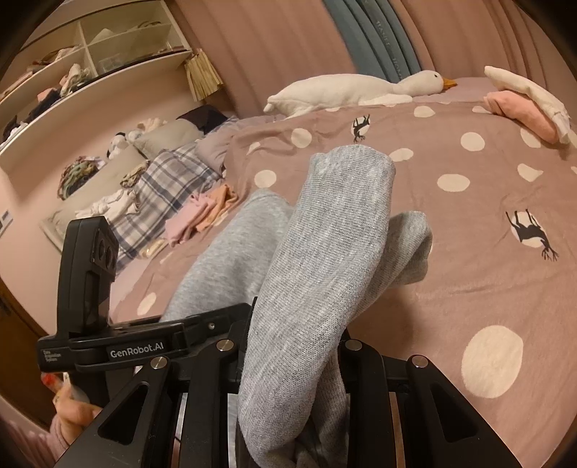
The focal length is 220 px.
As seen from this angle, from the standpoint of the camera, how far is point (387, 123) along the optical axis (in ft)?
1.656

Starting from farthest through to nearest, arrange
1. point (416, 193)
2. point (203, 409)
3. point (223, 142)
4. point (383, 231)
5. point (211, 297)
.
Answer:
point (223, 142), point (416, 193), point (211, 297), point (383, 231), point (203, 409)

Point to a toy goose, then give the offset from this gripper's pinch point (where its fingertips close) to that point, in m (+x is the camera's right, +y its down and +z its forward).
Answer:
(353, 90), offset (0.235, -0.606, 0.500)

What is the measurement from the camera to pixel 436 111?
429mm

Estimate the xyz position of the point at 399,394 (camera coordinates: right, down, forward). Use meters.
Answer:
(0.042, 0.056, 0.064)

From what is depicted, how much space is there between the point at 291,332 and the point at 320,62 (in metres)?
1.511

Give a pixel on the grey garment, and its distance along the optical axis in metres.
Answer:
(325, 252), 0.074 metres

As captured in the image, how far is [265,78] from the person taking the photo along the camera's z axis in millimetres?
1223

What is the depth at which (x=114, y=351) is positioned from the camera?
0.085 metres

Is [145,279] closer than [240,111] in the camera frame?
Yes

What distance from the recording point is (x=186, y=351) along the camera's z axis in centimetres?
11.7

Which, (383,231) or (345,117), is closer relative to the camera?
(383,231)

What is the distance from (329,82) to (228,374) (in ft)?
2.916

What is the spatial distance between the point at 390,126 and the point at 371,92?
28.2 centimetres

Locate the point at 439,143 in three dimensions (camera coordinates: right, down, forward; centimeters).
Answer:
(36.5, -25.4, 40.2)

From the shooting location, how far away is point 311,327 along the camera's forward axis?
6.4cm

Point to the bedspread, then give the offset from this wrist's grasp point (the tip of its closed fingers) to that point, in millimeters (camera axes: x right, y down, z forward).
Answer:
(469, 288), offset (186, 5, 42)

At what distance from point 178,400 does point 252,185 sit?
64.5 centimetres

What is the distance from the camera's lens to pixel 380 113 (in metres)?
0.529

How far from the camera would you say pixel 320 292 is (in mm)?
69
